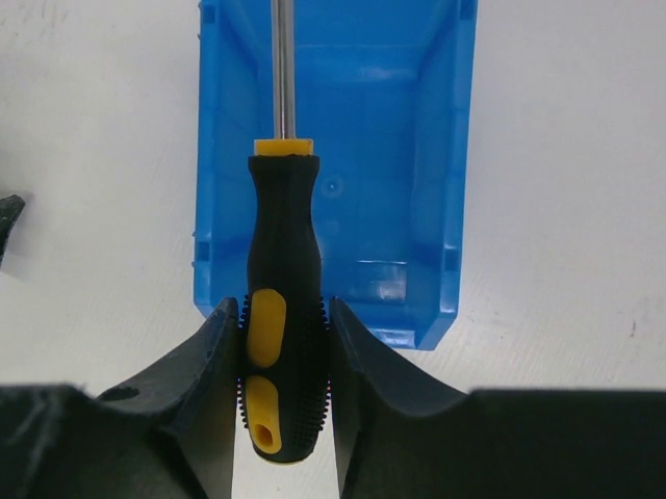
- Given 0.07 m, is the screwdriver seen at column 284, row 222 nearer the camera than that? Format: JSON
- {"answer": false}
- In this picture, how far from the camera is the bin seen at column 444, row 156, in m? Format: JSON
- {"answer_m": 0.262}
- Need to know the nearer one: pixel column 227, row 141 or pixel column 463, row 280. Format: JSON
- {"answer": "pixel column 227, row 141"}
